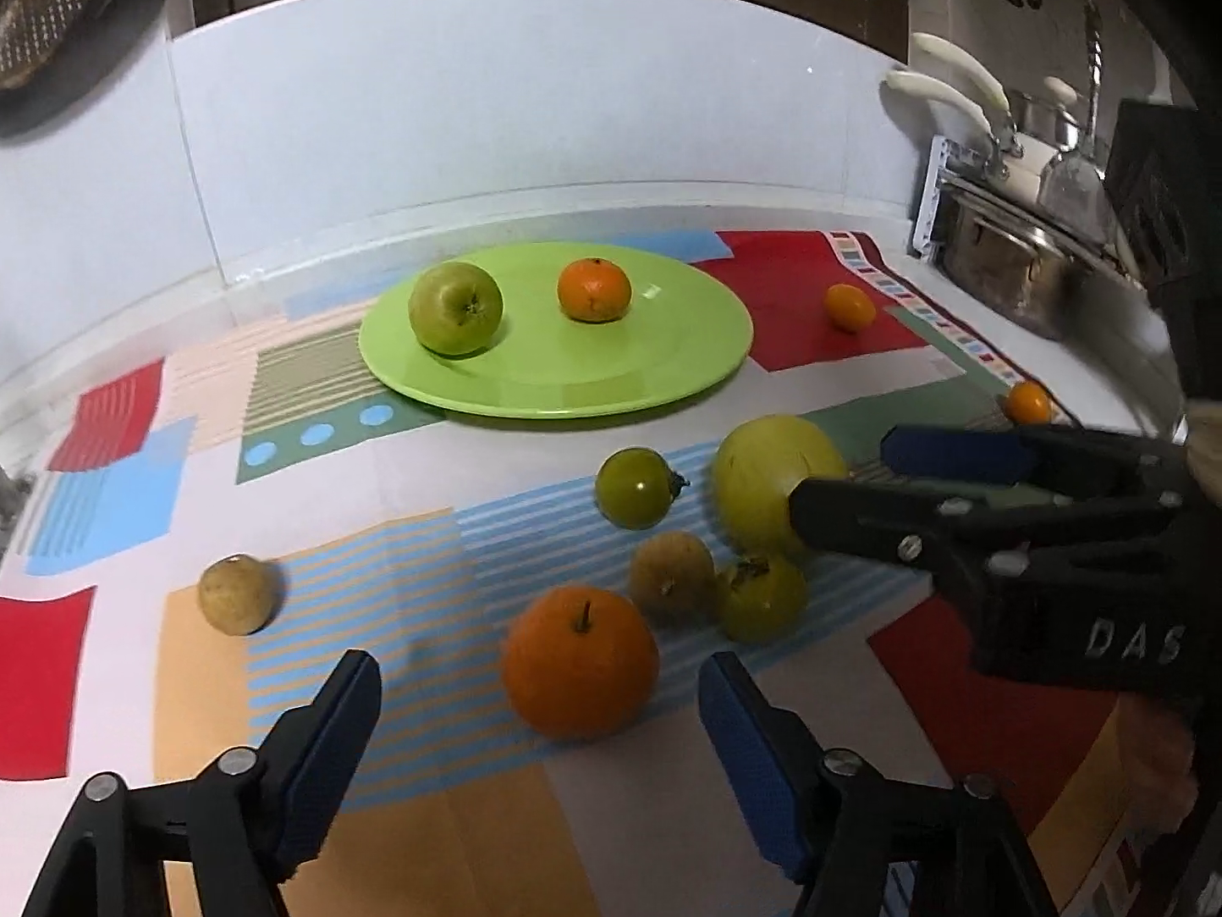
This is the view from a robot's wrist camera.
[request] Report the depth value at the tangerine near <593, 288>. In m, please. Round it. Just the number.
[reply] 0.27
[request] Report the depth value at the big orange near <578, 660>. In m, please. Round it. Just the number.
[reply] 0.12
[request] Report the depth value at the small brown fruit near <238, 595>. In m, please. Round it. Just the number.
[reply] 0.15
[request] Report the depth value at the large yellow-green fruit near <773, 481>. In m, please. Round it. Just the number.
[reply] 0.14
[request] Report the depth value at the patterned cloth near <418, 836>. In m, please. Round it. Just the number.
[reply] 0.12
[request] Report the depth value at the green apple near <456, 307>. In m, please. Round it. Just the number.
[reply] 0.24
